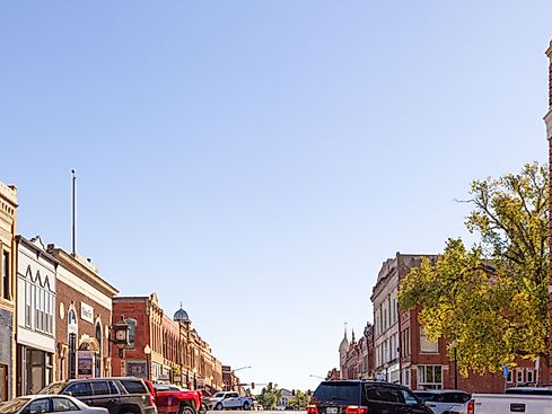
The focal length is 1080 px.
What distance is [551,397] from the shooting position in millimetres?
15179

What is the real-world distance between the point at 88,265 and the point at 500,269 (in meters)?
26.0

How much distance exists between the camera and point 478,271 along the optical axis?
50541 mm

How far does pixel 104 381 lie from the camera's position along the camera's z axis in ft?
107

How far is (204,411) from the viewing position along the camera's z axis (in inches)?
2328

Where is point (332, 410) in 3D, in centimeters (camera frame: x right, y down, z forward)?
(144, 518, 2752)

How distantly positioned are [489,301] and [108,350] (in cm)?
3145

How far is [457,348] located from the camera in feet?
166

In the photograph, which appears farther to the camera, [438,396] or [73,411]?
[438,396]

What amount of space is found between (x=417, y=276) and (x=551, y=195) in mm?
12745

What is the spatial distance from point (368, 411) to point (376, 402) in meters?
0.54

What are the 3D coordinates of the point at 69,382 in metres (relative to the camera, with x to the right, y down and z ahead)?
(-6.30, 5.37, 32.85)

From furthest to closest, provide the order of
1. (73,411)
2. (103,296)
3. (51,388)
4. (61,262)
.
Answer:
(103,296) > (61,262) > (51,388) > (73,411)

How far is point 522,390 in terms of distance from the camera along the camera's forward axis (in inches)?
940

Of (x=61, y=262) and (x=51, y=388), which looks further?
(x=61, y=262)

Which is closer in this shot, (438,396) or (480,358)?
(438,396)

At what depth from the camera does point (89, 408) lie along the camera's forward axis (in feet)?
90.4

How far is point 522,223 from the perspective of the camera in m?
50.1

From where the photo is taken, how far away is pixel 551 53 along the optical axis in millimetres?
41163

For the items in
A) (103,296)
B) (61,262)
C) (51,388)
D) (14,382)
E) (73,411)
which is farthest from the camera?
(103,296)

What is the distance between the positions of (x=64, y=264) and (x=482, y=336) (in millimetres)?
22633

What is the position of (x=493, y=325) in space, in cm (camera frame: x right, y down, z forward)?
(974, 530, 4844)

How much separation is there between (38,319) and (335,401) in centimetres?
2761
